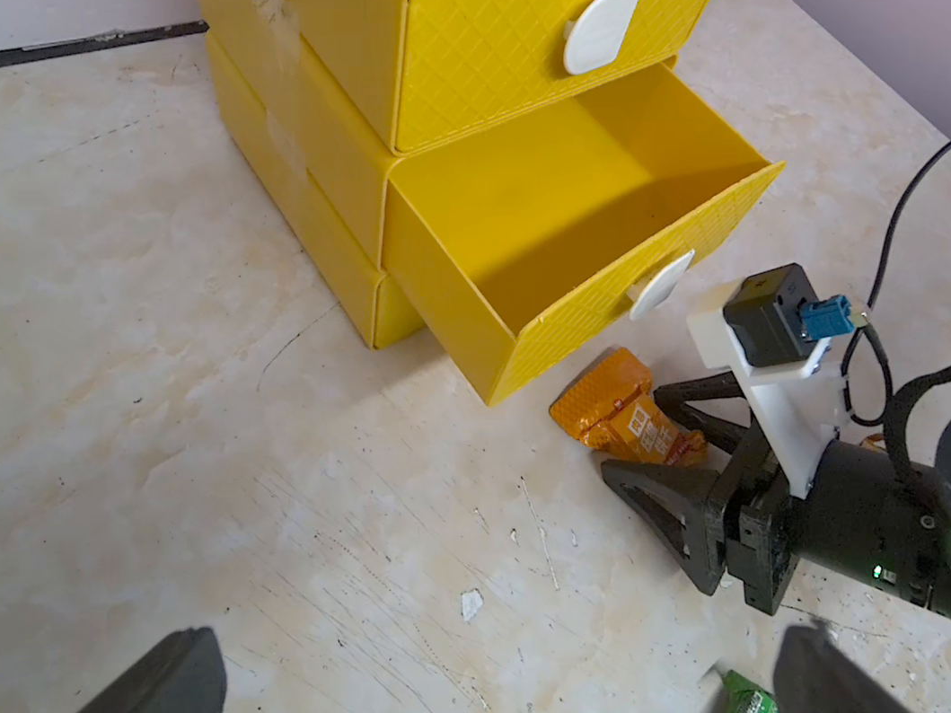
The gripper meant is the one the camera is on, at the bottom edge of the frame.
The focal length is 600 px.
> Work out how far left or right the small white tab handle at (x=648, y=292) is from the claw. No need to be exact.
8 centimetres to the right
> Suppose you drive the end effector forward by 40 centimetres. Would you still come up short of the small white tab handle at (x=648, y=292)? Answer yes or no.
No
